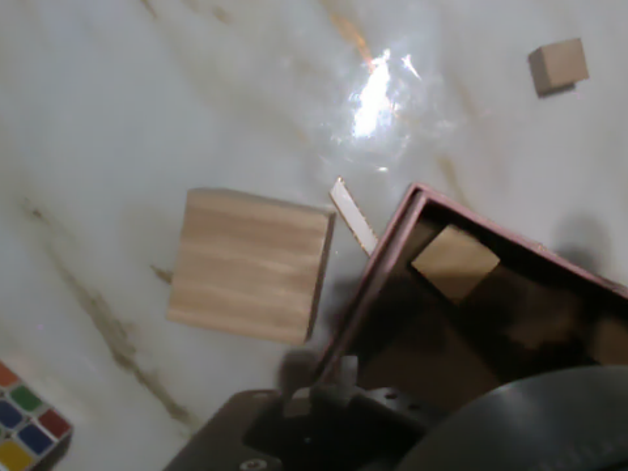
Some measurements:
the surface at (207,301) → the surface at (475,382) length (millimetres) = 144
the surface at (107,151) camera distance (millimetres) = 312
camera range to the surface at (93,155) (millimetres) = 312
